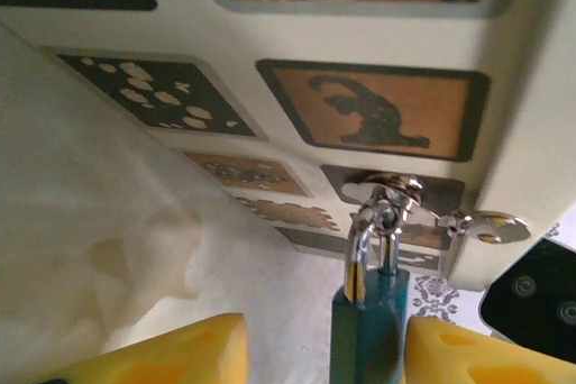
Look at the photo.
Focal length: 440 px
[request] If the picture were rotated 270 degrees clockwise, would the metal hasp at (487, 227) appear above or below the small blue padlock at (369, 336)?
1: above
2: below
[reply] 1
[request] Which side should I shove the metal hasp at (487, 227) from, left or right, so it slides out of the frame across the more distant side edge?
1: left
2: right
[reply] 2
